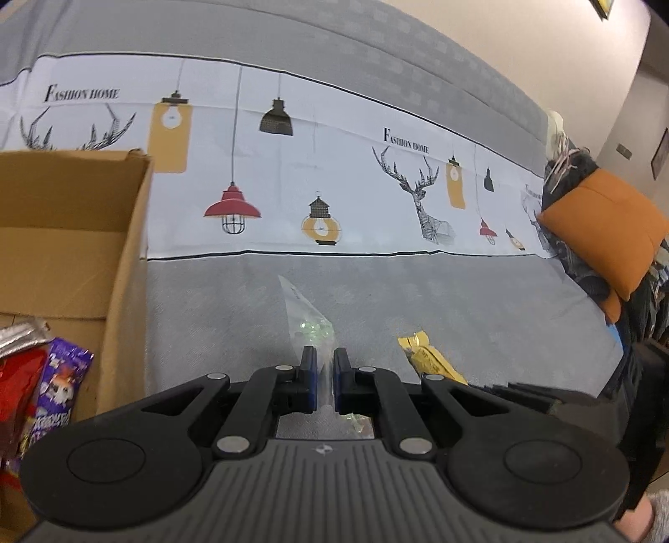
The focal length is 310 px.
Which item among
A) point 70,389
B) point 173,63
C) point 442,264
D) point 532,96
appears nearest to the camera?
point 70,389

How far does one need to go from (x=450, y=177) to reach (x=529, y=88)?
0.580 meters

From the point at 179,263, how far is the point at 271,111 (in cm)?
27.7

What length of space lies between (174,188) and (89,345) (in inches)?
9.47

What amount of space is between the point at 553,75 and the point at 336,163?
3.374 ft

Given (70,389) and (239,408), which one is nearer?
(239,408)

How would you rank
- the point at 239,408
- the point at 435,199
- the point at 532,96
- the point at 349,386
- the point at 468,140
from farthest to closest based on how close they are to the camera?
the point at 532,96
the point at 468,140
the point at 435,199
the point at 349,386
the point at 239,408

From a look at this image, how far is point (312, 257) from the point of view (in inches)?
17.11

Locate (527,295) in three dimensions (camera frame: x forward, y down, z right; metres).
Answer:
(0.589, 0.032, 0.441)

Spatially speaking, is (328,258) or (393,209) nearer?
(328,258)

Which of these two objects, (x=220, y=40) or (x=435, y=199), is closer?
(x=220, y=40)

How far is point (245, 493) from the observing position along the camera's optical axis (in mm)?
44

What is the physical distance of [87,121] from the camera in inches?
11.34

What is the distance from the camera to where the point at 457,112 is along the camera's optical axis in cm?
64.1

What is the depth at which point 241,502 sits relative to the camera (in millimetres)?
42

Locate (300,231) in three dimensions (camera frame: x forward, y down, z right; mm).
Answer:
(449, -73, -40)

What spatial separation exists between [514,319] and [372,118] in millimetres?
468

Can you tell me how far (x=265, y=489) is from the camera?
4.6cm

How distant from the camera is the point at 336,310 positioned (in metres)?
0.379

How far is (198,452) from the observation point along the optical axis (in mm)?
54

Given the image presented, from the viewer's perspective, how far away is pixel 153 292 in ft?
0.996

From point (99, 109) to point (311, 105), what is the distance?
0.343 m

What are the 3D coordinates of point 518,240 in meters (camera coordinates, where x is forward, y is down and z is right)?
(0.762, -0.116, 0.540)
